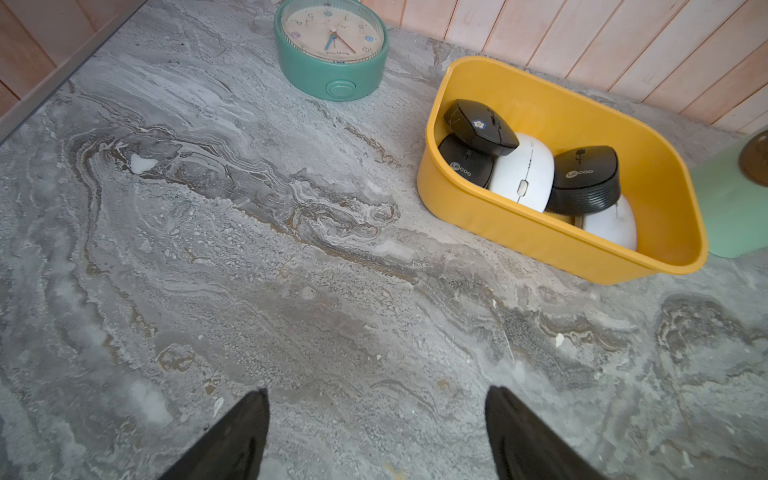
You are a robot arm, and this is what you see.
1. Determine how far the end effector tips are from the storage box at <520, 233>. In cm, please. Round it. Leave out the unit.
19
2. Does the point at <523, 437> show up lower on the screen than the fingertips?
yes
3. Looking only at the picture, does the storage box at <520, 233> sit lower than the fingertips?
no
